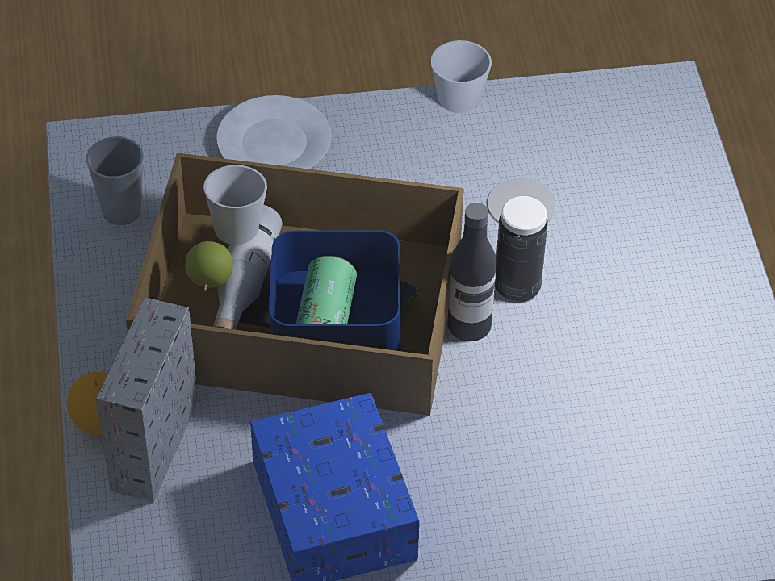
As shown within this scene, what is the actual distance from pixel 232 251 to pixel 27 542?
41.65 inches

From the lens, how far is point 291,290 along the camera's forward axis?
2891 mm

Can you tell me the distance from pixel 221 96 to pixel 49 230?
49.1cm

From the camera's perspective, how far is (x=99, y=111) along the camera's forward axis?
172.75 inches

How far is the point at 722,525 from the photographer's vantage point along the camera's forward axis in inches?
106.10

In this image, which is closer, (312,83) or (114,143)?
(114,143)

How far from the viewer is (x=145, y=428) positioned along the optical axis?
8.502 ft

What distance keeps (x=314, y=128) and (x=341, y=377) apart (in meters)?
0.498

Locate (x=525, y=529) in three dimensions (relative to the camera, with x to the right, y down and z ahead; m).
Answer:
(0.174, 0.303, 2.688)

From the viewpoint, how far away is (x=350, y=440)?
266.4cm

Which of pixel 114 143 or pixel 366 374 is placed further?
pixel 114 143

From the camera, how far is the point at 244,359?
2.770 m

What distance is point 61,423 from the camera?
12.732 feet

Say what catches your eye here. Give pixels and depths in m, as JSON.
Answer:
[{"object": "bin", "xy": [369, 290], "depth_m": 2.890}, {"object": "jar", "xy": [521, 248], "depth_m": 2.834}]

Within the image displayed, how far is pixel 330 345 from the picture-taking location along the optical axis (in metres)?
2.721

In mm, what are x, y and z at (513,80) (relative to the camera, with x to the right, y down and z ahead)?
(190, -317, 3202)

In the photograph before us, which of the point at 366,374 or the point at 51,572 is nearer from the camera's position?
the point at 366,374

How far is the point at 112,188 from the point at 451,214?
0.469 metres
